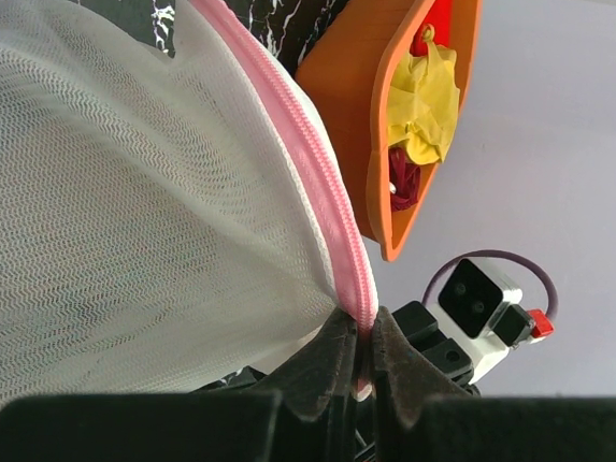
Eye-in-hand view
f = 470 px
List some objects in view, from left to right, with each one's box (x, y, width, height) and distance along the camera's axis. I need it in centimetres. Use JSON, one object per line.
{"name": "yellow cloth", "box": [387, 42, 73, 122], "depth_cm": 56.0}
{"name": "red cloth", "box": [389, 148, 31, 64], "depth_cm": 57.3}

